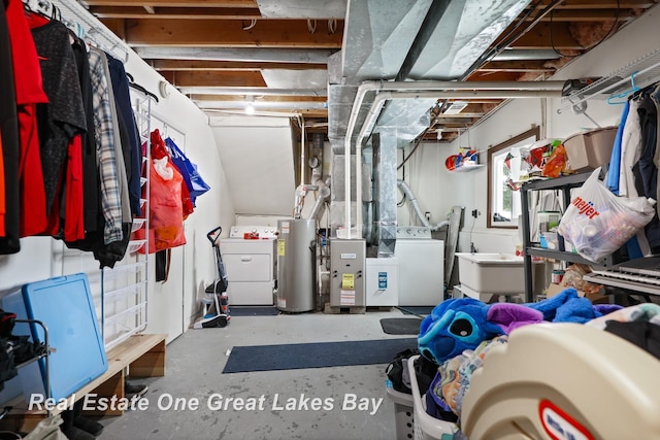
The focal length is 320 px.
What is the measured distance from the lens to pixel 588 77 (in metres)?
2.39

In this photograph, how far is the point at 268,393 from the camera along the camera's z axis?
6.57 feet

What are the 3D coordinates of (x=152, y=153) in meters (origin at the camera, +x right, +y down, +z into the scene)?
(-1.25, -0.47, 2.23)

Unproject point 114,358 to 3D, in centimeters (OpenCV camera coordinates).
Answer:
(-123, 79, 180)

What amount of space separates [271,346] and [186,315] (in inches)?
40.2

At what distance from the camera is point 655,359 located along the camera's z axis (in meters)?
0.35

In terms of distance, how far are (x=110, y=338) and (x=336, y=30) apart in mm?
2658

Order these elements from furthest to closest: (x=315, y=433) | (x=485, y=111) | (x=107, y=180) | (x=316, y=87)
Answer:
(x=485, y=111) > (x=316, y=87) > (x=315, y=433) > (x=107, y=180)

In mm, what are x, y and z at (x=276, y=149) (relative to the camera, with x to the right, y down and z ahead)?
(-735, -971, 4375)

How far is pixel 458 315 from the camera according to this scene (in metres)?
0.84

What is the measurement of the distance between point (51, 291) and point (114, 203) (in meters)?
0.65

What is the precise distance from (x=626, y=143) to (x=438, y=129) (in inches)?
128

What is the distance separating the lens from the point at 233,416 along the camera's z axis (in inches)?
69.6

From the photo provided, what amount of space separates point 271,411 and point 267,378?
39 cm

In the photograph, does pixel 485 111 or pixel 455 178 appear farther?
pixel 455 178

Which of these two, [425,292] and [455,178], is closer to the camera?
[425,292]

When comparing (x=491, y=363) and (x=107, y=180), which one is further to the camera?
(x=107, y=180)

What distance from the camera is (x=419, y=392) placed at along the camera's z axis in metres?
0.89

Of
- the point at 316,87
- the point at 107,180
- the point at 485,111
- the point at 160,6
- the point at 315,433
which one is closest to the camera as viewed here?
the point at 107,180

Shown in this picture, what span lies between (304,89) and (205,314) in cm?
261

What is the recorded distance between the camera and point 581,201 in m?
1.59

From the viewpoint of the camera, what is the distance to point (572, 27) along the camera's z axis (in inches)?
93.6

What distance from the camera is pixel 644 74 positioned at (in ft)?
5.64
